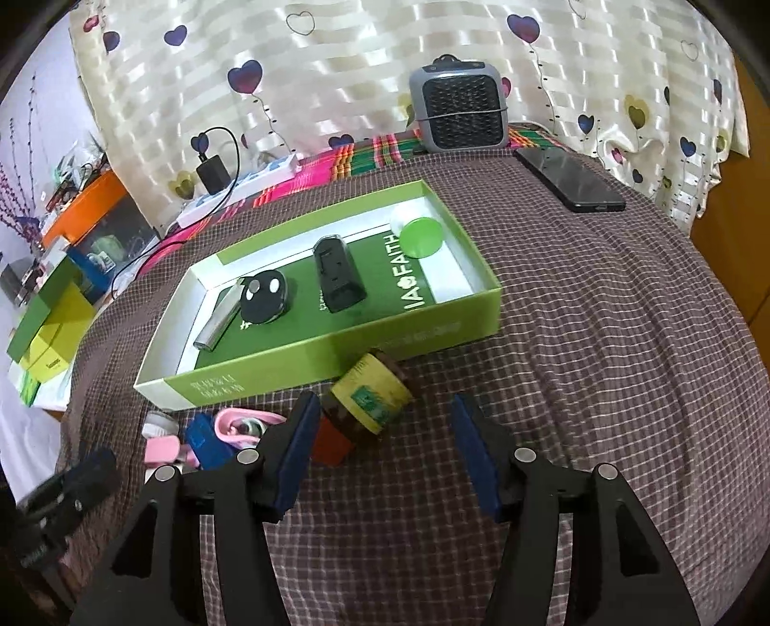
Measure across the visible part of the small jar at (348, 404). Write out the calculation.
True span ≈ 3.0 cm
Edge pixels: (331, 388), (379, 434)
Apparent span = √((379 − 331)² + (434 − 388)²) = 66 px
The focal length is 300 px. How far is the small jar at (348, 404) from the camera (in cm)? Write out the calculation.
Distance from the camera = focal length × true span / apparent span = 300 × 3.0 / 66 = 13.6 cm
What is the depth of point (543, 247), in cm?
19.7
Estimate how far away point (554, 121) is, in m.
0.39
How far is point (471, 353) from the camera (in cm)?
15.7
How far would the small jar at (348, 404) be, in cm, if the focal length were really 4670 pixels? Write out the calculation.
Distance from the camera = focal length × true span / apparent span = 4670 × 3.0 / 66 = 212.3 cm
